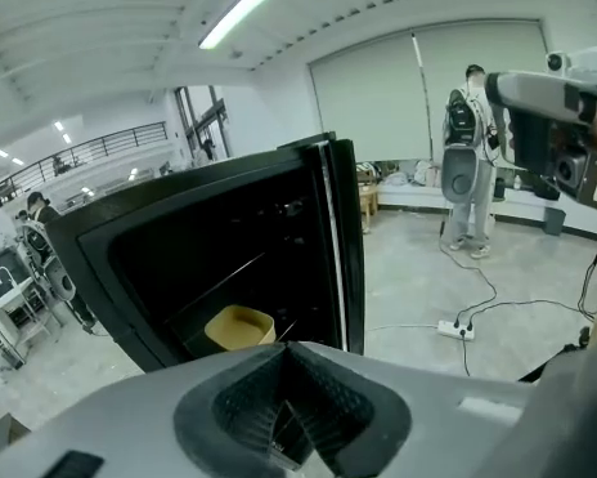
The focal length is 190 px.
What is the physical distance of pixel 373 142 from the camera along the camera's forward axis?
11.294ft

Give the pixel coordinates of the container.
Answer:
(239, 327)

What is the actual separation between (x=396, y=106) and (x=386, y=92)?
0.312m

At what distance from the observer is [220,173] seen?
0.233 m

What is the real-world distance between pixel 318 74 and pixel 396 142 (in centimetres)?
205.6

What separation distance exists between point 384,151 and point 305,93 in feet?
6.388

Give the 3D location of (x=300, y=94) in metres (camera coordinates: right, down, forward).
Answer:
(0.054, -2.976, 3.515)

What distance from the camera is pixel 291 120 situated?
3961 mm

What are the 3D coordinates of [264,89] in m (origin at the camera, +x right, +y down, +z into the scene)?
(-0.769, -3.476, 3.875)

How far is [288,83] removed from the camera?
3.504 meters

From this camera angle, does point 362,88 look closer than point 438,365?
No

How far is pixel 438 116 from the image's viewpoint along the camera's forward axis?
254.1cm

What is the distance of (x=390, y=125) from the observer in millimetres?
3094

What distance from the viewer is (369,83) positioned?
9.459 feet

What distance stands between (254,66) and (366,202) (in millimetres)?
3961

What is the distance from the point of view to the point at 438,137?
2706mm

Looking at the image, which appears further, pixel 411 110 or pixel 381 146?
pixel 381 146

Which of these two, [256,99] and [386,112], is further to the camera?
[256,99]
